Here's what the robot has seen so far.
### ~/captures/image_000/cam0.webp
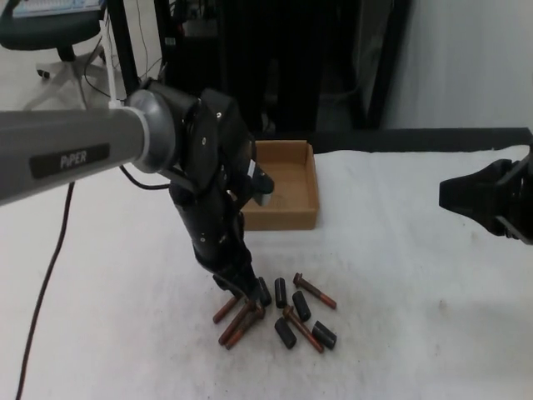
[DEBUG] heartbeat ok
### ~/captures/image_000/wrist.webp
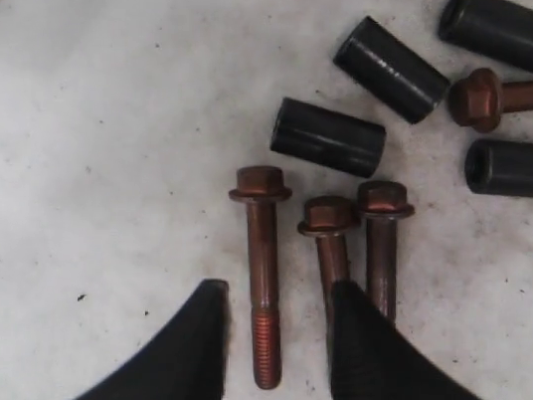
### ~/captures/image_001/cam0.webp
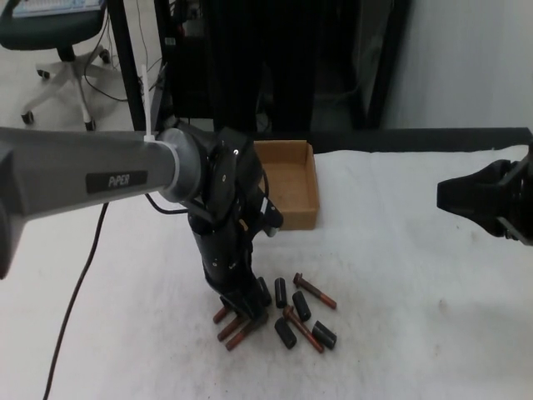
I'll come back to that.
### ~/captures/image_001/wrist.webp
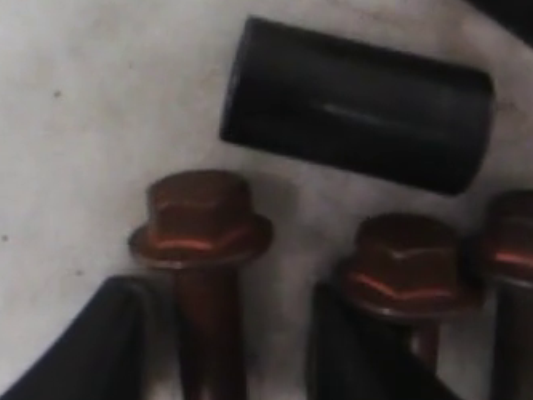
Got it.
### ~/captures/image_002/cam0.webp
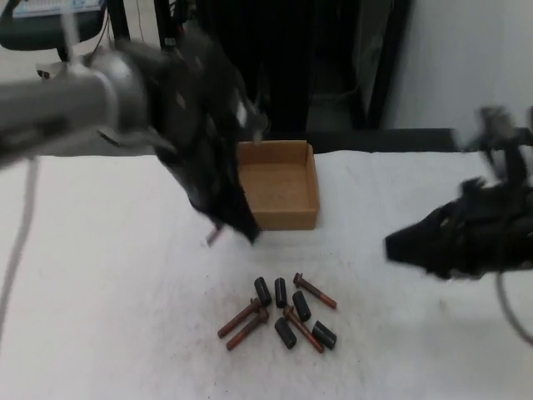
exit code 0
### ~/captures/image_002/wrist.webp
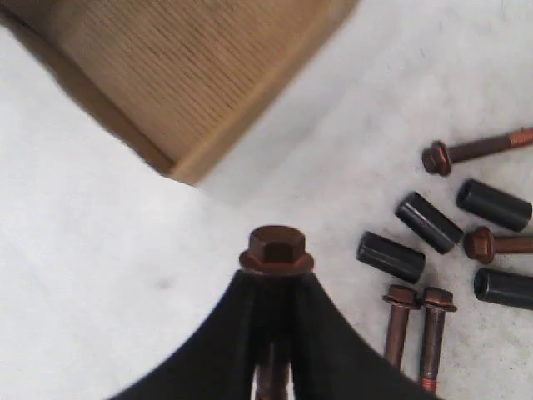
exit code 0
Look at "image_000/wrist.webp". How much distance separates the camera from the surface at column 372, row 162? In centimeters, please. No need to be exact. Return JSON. {"result_cm": 15}
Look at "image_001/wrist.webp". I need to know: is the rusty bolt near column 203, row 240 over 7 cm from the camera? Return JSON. {"result": true}
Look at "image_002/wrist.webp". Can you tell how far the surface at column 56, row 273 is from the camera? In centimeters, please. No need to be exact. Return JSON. {"result_cm": 26}
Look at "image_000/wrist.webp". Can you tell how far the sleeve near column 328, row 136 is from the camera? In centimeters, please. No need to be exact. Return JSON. {"result_cm": 15}
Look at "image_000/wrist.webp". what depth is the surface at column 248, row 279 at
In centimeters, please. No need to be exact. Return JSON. {"result_cm": 17}
